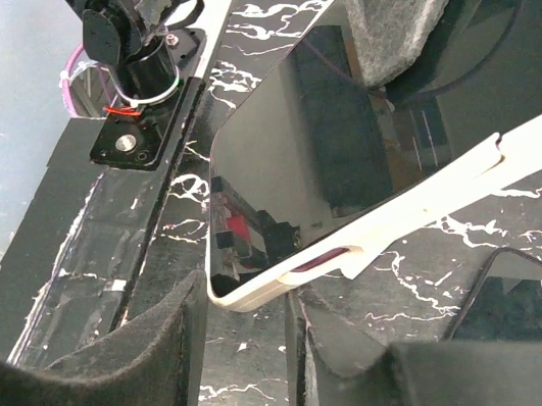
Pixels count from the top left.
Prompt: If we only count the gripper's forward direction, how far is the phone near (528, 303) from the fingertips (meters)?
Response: 0.073 meters

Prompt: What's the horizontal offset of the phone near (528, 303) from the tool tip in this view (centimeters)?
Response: Right by 19.0 centimeters

